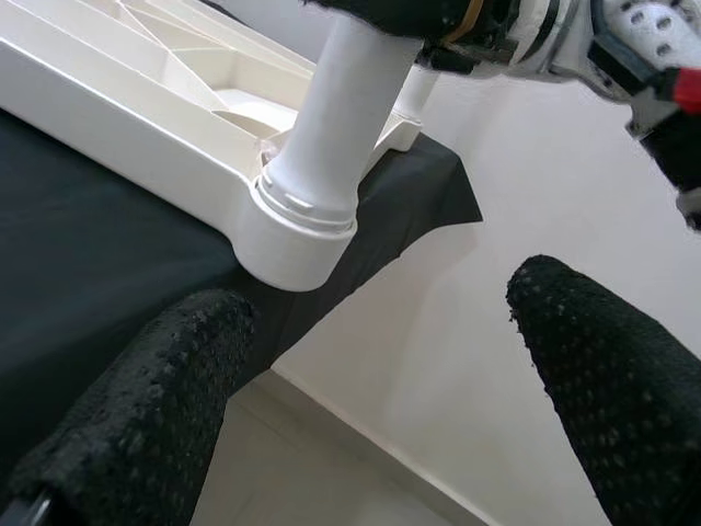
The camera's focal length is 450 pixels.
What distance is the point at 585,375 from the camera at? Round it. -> 7 cm
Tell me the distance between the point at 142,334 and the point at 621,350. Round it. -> 8 cm
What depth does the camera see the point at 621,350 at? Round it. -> 7 cm
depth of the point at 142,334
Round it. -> 7 cm
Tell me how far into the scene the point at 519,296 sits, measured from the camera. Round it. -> 10 cm
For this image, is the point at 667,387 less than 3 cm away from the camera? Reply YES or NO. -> NO
